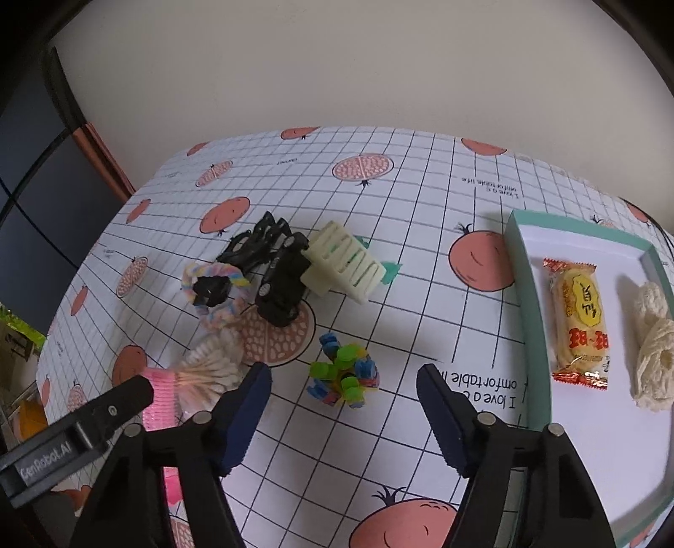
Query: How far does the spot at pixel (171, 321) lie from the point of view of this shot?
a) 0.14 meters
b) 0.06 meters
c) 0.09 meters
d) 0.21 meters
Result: d
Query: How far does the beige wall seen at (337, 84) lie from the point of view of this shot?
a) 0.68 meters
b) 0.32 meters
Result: b
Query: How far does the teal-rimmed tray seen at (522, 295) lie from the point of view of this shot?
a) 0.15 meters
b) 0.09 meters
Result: a
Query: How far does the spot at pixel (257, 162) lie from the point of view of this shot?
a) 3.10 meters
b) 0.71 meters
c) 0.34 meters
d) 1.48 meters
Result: c
